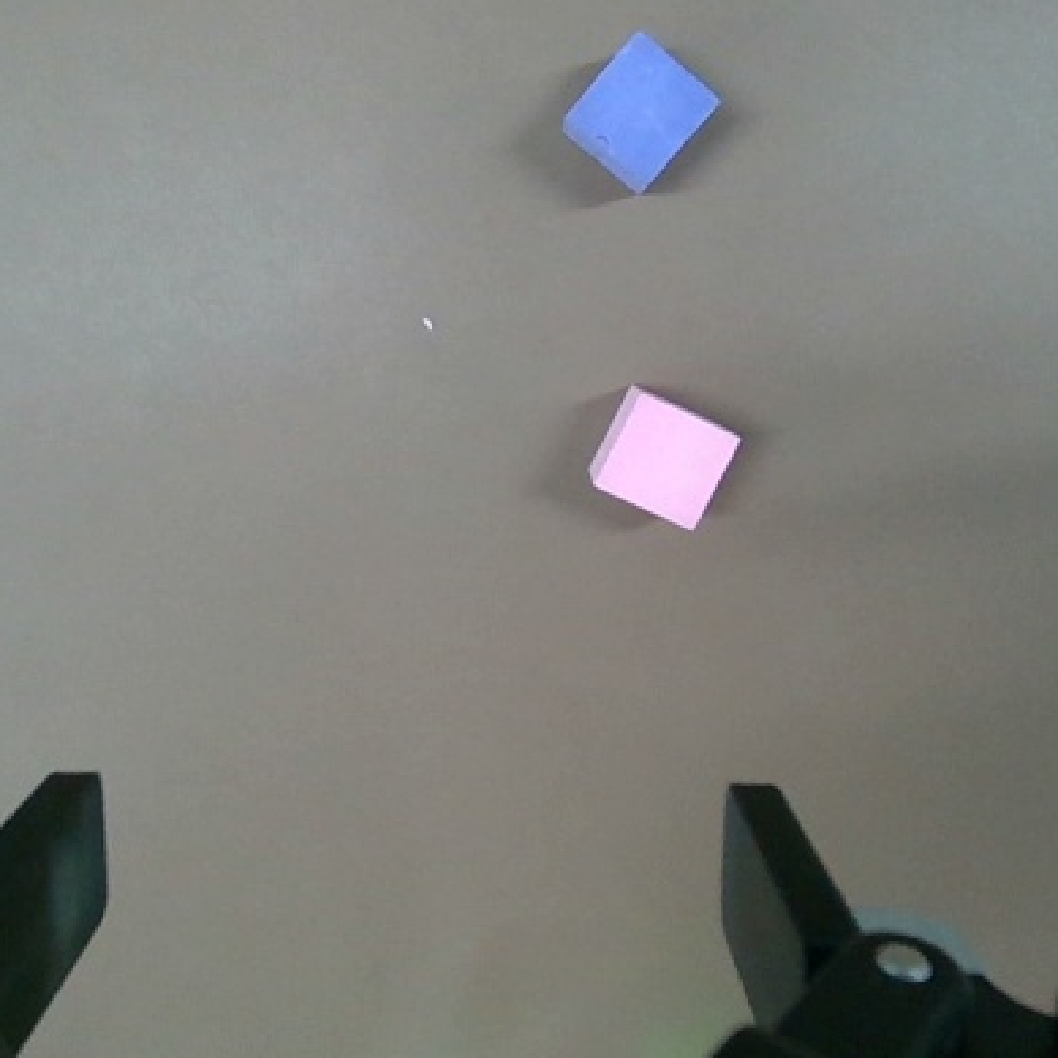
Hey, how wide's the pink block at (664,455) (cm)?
Approximately 6.9 cm
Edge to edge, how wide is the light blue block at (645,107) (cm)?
Approximately 6.0 cm
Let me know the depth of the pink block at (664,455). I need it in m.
Approximately 0.593 m
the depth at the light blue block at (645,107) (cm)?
Approximately 56.7 cm
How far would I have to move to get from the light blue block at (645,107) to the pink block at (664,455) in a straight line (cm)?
Approximately 19.0 cm
